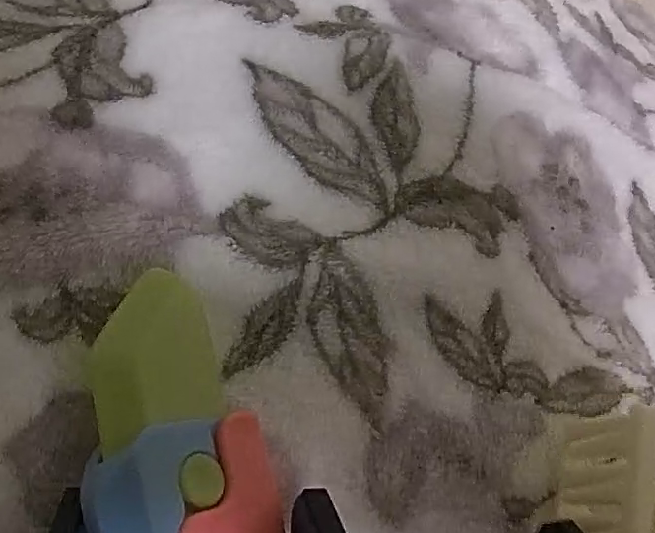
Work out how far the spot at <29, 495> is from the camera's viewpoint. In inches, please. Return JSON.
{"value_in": 4.2}

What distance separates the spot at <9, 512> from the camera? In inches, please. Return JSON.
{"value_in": 4.1}

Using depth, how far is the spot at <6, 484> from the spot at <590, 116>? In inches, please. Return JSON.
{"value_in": 9.3}

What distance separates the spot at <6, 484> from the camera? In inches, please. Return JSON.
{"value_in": 4.2}

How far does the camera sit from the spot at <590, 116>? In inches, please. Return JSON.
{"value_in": 8.9}

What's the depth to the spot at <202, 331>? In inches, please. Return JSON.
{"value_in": 4.9}

